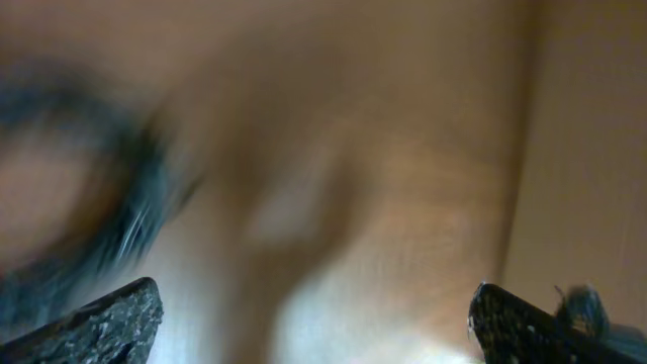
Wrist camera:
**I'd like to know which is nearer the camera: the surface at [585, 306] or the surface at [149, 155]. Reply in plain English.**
The surface at [149, 155] is closest.

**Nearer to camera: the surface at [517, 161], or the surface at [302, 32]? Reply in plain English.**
The surface at [302, 32], I think.

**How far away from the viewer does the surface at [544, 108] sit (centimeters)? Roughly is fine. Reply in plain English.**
67 cm.

